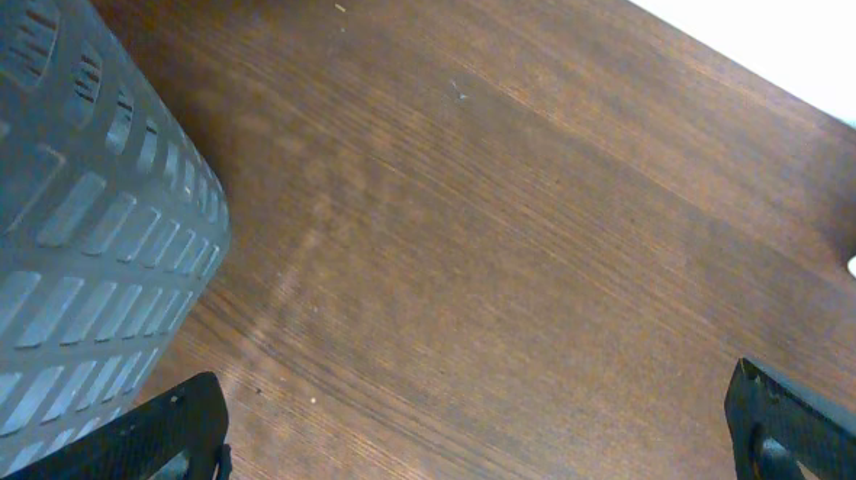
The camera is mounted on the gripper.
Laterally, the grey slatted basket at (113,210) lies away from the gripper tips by 5.3 inches left.
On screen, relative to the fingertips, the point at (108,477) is lower.
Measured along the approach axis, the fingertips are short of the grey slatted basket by 3.7 inches.
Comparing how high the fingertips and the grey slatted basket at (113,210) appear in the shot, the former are lower.
